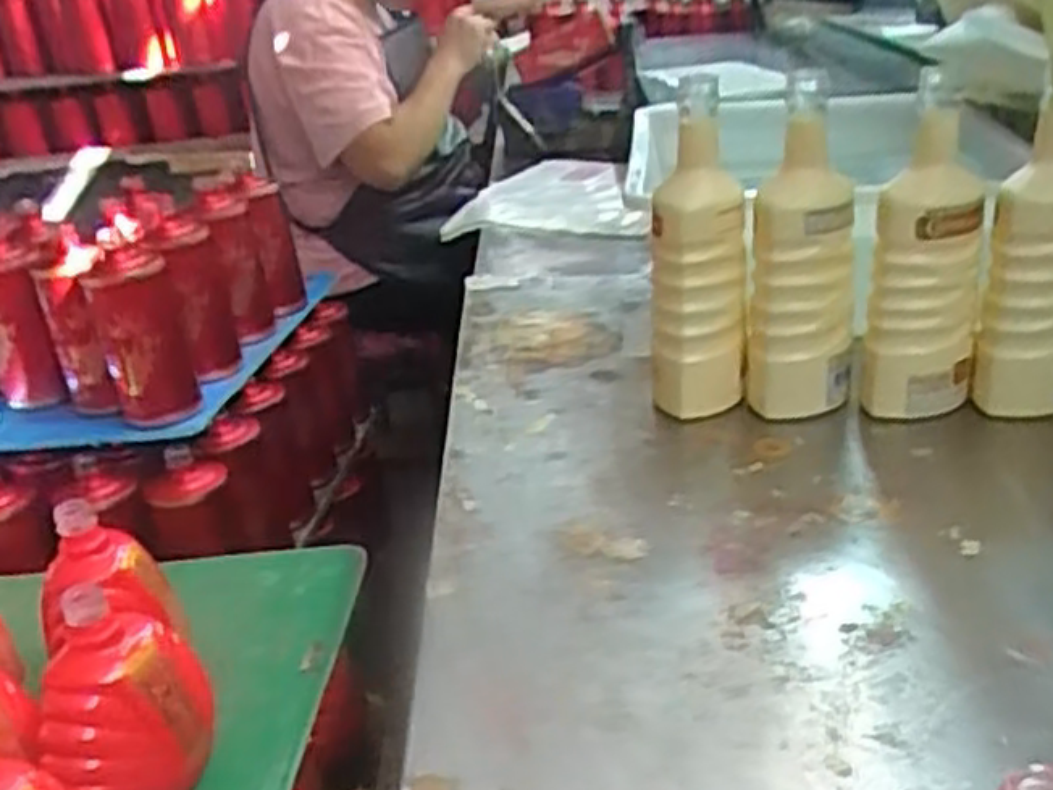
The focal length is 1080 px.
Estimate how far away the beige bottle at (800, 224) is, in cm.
86.5
